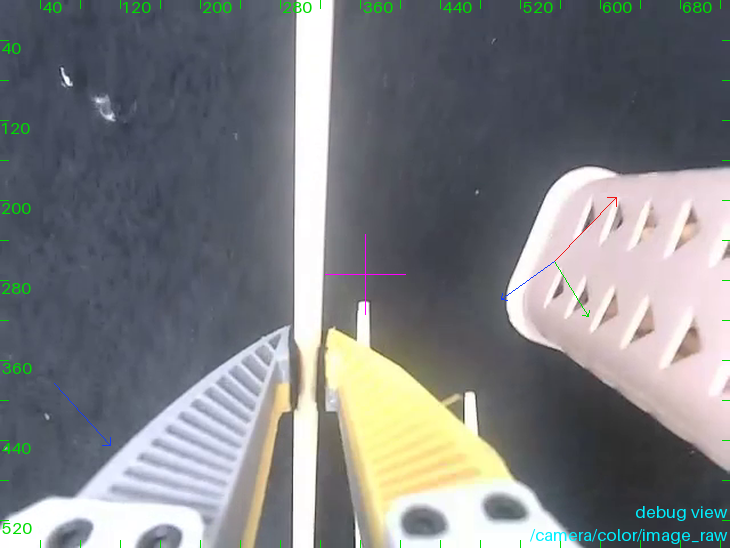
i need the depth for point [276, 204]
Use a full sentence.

Measured from the camera, point [276, 204] is 0.189 m away.

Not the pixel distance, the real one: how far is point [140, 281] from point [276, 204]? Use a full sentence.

Measured point to point, point [140, 281] and point [276, 204] are 0.058 m apart.

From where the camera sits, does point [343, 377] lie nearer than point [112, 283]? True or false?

True

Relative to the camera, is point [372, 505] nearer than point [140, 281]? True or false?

True

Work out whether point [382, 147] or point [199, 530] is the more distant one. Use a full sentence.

Between point [382, 147] and point [199, 530], the one lying at greater depth is point [382, 147].

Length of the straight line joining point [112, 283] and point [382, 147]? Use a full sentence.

The actual distance between point [112, 283] and point [382, 147] is close to 0.111 m.

